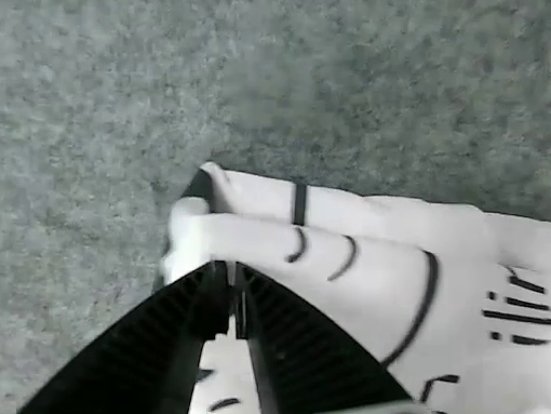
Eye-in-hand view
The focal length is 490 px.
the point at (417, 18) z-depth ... 13.5cm
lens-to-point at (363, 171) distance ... 15.1cm
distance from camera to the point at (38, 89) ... 13.3cm
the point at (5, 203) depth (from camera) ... 14.1cm
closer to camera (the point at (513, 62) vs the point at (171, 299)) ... the point at (171, 299)
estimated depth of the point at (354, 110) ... 14.4cm
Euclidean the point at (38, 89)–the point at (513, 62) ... 13.2cm
